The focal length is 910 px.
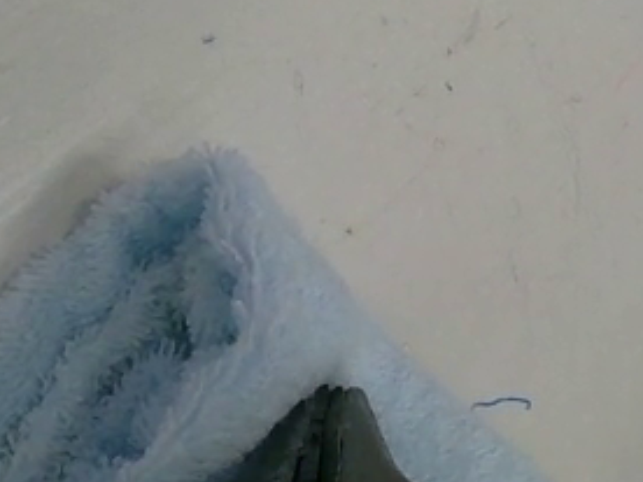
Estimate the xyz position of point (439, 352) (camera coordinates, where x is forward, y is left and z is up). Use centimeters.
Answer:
(20.6, -2.7, -2.6)

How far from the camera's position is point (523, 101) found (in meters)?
0.228

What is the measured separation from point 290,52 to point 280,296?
0.056 m

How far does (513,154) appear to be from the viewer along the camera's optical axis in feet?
0.741

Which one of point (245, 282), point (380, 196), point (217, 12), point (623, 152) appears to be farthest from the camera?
point (623, 152)

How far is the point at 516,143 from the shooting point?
0.227m

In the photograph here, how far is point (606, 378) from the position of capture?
0.833 ft

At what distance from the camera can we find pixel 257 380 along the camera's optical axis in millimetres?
137

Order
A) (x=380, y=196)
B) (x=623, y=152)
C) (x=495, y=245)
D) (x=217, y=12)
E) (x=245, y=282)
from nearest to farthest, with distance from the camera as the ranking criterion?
(x=245, y=282) < (x=217, y=12) < (x=380, y=196) < (x=495, y=245) < (x=623, y=152)

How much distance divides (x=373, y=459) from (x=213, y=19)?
0.300 ft

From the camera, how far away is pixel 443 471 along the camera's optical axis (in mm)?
151

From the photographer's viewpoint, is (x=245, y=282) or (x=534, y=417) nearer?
(x=245, y=282)

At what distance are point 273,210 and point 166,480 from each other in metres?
0.053

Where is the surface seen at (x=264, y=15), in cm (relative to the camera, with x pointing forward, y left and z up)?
(17.4, 1.1, 4.3)

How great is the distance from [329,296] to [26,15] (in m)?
0.066

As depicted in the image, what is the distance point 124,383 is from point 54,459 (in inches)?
0.60

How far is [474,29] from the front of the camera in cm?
21.6

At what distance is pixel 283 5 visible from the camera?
0.177 m

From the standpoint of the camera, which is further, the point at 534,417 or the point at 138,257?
the point at 534,417

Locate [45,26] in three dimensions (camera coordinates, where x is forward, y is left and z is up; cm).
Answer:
(14.6, 4.3, 3.4)

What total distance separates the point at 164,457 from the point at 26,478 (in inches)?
0.97

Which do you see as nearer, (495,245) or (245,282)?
(245,282)

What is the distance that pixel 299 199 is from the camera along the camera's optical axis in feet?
0.588
